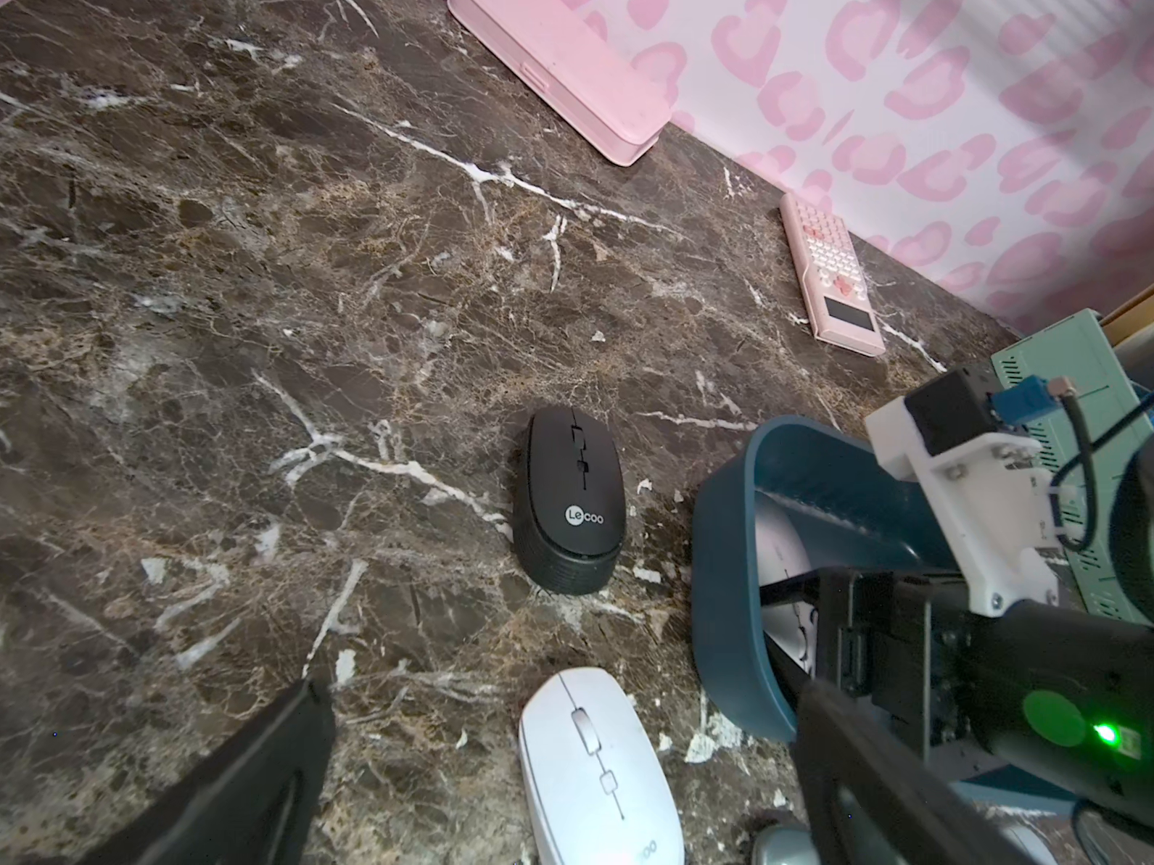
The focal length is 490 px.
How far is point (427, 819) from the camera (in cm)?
19.5
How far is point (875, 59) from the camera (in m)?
0.444
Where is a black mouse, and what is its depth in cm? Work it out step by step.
Pixel: (569, 500)
Edge pixels: (561, 592), (580, 411)
Size in pixels = √((580 − 561)² + (592 − 411)²) = 182 px
Actual size ≈ 9.2 cm
Distance = focal length × actual size / size in pixels = 490 × 9.2 / 182 = 24.8 cm
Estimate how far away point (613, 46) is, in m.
0.467
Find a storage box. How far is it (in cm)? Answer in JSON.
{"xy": [529, 29], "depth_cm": 40.4}
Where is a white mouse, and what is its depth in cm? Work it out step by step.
Pixel: (592, 772)
Edge pixels: (526, 786), (657, 760)
Size in pixels = √((657 − 526)² + (786 − 760)²) = 134 px
Actual size ≈ 5.8 cm
Distance = focal length × actual size / size in pixels = 490 × 5.8 / 134 = 21.2 cm
